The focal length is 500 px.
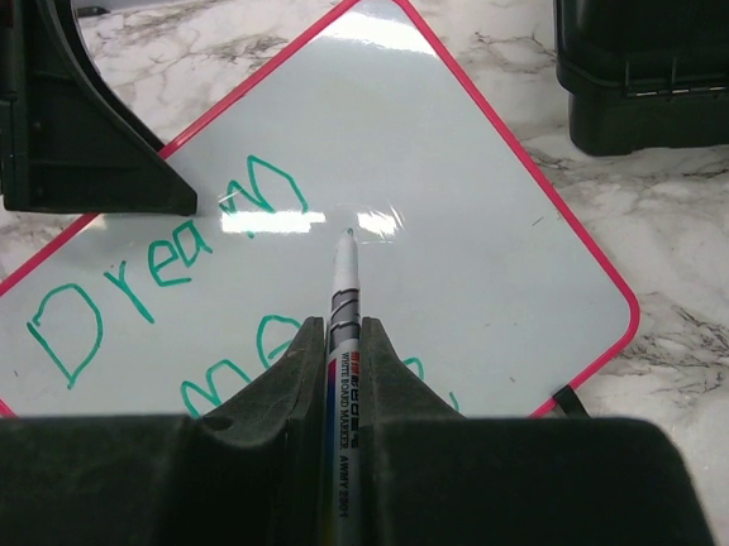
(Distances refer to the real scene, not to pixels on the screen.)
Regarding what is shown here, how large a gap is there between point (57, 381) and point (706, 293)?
43.3cm

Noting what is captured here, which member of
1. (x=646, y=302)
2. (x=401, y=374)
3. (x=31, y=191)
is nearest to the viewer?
(x=401, y=374)

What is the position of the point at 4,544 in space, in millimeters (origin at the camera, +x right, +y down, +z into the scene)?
(-23, 17, 32)

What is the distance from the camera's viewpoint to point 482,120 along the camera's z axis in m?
0.307

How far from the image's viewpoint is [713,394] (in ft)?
1.058

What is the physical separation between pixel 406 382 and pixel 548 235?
250 mm

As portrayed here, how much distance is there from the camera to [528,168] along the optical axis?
1.019 ft

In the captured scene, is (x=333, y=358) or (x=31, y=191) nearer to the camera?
(x=333, y=358)

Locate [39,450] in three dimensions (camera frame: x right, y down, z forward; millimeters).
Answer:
(-23, 13, 36)

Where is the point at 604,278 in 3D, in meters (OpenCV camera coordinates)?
(0.157, 0.004, 0.322)

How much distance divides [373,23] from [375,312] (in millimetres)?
177

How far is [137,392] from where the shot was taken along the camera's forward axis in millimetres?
302

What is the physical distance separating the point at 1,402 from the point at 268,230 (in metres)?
0.193

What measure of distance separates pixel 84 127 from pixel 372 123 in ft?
0.514

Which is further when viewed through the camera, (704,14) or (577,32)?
(577,32)

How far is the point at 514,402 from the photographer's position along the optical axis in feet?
1.045

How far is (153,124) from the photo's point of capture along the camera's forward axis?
21.82 inches

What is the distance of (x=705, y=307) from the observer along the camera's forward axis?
342 mm

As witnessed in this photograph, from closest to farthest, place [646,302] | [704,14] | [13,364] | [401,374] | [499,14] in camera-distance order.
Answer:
[401,374], [704,14], [13,364], [646,302], [499,14]

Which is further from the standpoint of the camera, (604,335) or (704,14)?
(604,335)

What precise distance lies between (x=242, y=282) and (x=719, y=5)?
0.301 m

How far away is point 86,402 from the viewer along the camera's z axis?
0.303 m

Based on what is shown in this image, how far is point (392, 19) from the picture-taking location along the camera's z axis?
0.980 ft
